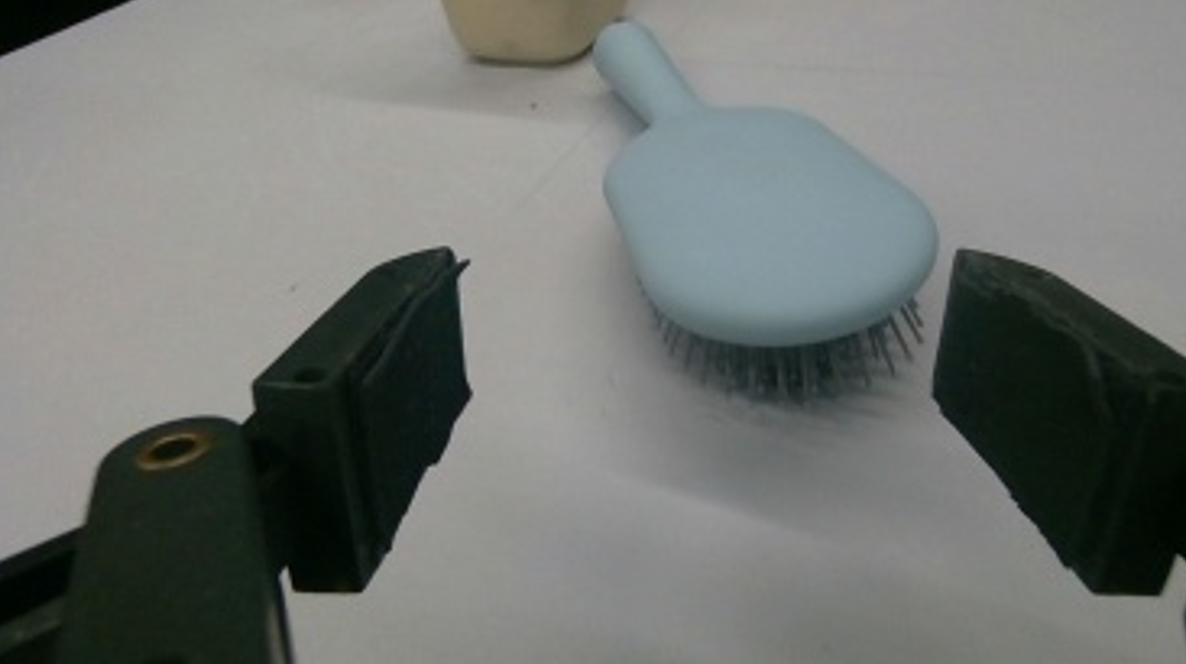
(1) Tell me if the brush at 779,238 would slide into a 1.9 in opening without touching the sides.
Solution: Nope
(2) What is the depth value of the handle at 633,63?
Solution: 28.5 cm
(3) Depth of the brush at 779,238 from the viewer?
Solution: 16.8 cm
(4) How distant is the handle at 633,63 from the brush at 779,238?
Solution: 14.5 cm
